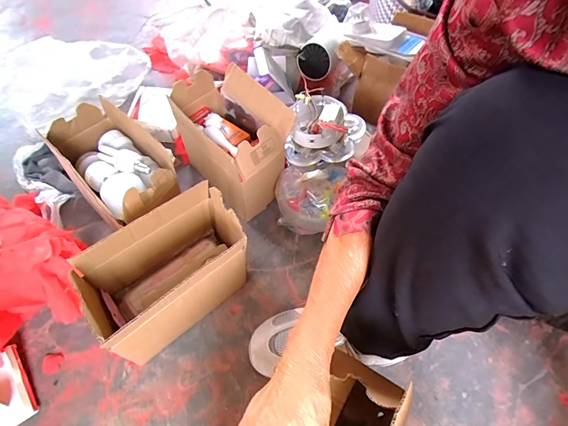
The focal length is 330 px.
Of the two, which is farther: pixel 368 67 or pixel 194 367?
pixel 368 67

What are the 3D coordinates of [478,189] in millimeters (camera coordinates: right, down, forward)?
(102, -13, 174)

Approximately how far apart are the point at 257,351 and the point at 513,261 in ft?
1.234

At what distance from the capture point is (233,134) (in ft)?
2.037

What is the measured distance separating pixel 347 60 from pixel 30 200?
66.7 cm

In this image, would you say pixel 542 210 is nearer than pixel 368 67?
Yes

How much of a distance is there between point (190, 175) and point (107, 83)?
0.299 meters

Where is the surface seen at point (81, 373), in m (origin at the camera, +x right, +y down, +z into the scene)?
(-0.289, 0.229, 0.475)

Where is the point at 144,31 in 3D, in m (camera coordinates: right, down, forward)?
(-0.408, -0.532, 0.965)

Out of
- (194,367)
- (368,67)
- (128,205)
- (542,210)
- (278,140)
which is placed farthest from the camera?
(368,67)

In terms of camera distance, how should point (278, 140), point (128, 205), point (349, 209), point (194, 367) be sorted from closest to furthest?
1. point (349, 209)
2. point (128, 205)
3. point (194, 367)
4. point (278, 140)

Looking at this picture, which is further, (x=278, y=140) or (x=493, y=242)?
(x=278, y=140)

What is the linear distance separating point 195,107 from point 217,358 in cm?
44.0

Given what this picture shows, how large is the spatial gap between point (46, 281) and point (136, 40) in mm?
765

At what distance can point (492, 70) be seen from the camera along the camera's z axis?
20.6cm

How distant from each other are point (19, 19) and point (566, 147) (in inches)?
48.88

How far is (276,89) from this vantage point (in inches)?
29.19

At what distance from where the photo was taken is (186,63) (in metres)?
0.841

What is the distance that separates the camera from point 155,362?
49.2 centimetres

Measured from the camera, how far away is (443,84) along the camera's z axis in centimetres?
23.1

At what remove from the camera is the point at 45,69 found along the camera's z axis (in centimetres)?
65.9

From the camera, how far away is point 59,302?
453 mm

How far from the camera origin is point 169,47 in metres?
0.837
